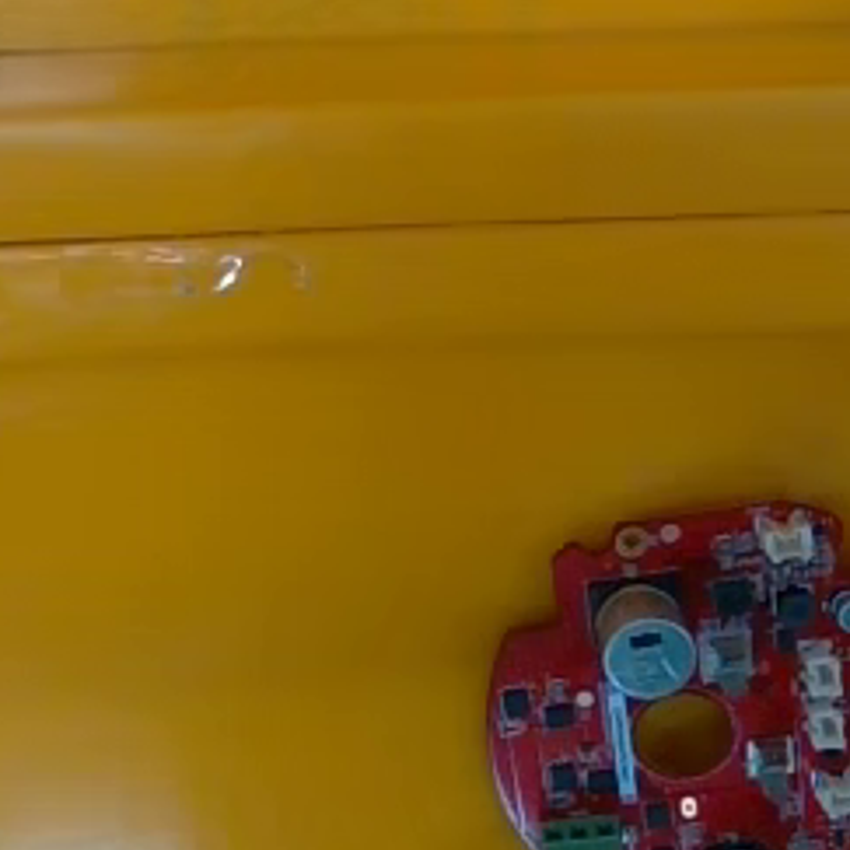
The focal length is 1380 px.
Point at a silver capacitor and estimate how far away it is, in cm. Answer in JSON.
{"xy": [641, 638], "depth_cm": 24.2}
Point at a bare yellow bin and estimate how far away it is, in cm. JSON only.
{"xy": [36, 218], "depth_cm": 16.9}
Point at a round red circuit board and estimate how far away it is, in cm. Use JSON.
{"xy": [746, 676], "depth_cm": 25.5}
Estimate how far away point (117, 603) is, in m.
0.26
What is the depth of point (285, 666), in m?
0.27
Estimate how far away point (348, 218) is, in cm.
17.1
